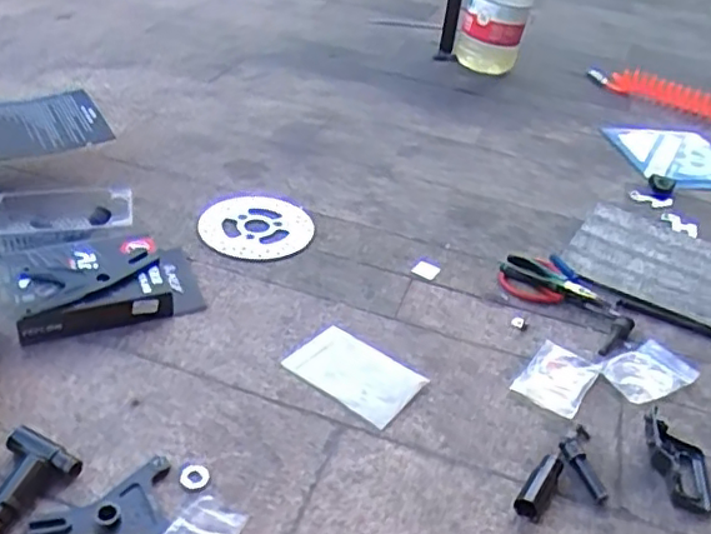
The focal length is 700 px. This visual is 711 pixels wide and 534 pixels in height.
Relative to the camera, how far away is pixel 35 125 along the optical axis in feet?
3.461

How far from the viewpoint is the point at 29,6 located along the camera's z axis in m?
1.689

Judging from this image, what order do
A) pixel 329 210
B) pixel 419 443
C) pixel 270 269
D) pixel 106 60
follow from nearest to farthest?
pixel 419 443 → pixel 270 269 → pixel 329 210 → pixel 106 60

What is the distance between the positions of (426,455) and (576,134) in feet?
3.062

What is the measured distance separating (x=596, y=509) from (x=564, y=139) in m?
0.901

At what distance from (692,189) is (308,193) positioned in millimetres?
751

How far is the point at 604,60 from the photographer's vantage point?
1.872m

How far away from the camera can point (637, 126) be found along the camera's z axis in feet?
5.211

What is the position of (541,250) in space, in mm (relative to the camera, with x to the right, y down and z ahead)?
(294, -26, 1107)

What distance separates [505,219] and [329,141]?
0.340 m

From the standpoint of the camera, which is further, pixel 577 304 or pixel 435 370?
pixel 577 304

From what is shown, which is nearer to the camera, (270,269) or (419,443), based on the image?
(419,443)

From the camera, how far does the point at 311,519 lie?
675mm

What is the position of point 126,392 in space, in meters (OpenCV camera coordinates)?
(-0.251, 0.137, 0.771)

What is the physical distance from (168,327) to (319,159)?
473mm

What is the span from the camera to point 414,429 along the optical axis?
781 mm

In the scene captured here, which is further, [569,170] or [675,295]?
[569,170]

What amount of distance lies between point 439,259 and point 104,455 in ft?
1.744

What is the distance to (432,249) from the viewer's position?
1.041 meters

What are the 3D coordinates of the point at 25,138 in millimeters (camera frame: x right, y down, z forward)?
(-482, -188, 1023)

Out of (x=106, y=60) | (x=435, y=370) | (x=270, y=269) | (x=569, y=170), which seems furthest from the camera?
(x=106, y=60)

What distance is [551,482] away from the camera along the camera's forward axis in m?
0.729

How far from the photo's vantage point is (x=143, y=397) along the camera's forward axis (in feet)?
2.521
